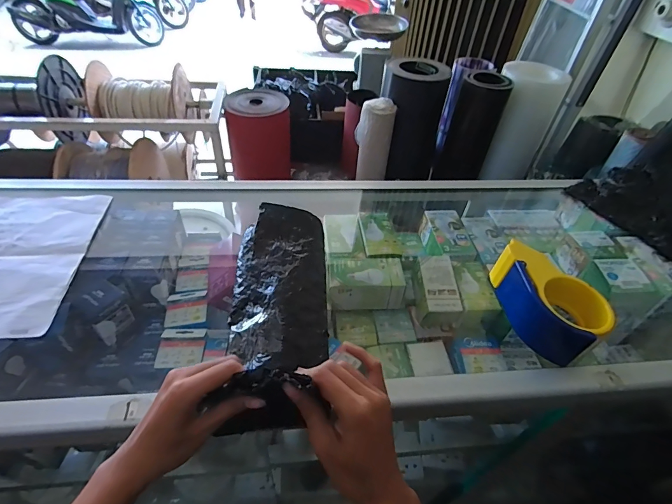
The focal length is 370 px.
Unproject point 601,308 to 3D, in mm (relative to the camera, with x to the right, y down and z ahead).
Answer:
(293, 63, 406)

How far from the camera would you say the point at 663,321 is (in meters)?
0.56

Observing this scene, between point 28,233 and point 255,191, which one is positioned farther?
point 255,191

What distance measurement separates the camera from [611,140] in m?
1.12

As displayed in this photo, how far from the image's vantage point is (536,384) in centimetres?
39.8

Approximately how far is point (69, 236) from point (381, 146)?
1090 mm

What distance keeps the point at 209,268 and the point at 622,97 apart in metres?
2.00

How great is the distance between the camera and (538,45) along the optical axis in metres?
1.98

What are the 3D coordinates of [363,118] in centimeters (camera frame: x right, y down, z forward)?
(10.0, -49.5, 136.2)

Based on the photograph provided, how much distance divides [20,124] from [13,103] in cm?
20.0

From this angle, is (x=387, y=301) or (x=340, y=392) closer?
(x=340, y=392)

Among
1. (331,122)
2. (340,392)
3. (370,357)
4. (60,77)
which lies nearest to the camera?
(340,392)

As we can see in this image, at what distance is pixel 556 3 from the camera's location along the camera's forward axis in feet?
6.00

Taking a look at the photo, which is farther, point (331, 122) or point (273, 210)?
point (331, 122)

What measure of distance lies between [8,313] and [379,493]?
1.442 ft

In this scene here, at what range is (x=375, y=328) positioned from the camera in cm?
58.6

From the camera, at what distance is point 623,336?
1.940 feet

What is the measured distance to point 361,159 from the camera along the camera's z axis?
1.42 metres

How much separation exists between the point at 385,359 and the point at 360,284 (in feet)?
0.39

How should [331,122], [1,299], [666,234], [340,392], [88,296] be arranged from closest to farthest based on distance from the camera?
[340,392]
[1,299]
[88,296]
[666,234]
[331,122]

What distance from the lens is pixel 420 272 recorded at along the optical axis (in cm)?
59.1

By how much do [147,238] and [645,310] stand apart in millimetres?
778

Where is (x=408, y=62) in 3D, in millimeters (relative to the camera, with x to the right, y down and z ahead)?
(276, -720, 1390)
